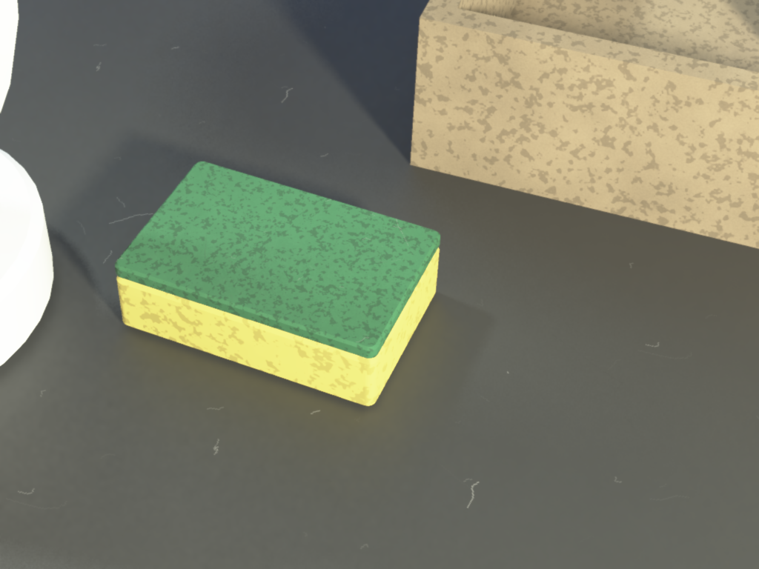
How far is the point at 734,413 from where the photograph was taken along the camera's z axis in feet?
1.586

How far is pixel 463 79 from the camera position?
53.8 cm

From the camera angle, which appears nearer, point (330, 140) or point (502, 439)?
point (502, 439)

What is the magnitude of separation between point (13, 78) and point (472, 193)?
0.220 meters

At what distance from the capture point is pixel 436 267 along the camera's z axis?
509 millimetres

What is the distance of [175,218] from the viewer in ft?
1.642

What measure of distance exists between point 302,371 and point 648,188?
16.8cm

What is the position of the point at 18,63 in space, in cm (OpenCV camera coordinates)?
(-16.8, -10.3, 62.1)

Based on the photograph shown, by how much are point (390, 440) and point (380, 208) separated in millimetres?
123

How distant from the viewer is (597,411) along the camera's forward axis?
48.2 centimetres

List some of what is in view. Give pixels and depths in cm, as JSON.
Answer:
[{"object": "sponge", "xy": [280, 281], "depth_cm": 47.9}]

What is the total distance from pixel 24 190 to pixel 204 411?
11.2 centimetres

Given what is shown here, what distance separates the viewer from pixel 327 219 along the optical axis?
0.503 m

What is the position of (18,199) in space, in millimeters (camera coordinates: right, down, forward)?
(-136, -32, 501)

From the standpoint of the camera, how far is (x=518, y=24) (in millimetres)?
524

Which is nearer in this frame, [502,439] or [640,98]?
[502,439]

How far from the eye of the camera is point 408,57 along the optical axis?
2.083ft

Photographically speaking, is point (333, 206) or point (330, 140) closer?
point (333, 206)
